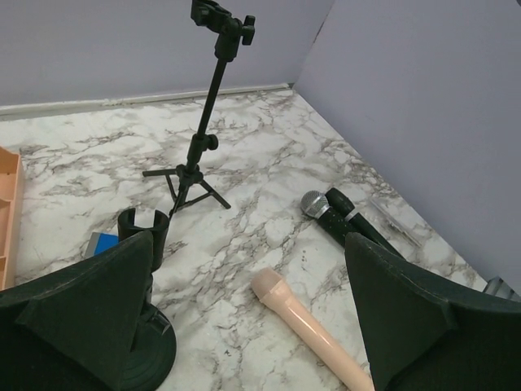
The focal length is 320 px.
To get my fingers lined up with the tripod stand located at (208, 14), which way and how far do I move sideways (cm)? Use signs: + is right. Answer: -4.8
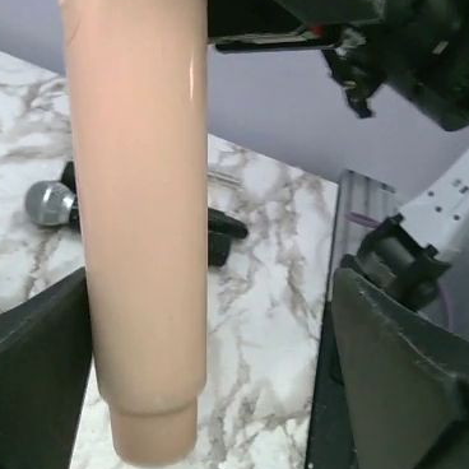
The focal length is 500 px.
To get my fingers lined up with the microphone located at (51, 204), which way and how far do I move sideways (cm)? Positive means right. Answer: -19.4
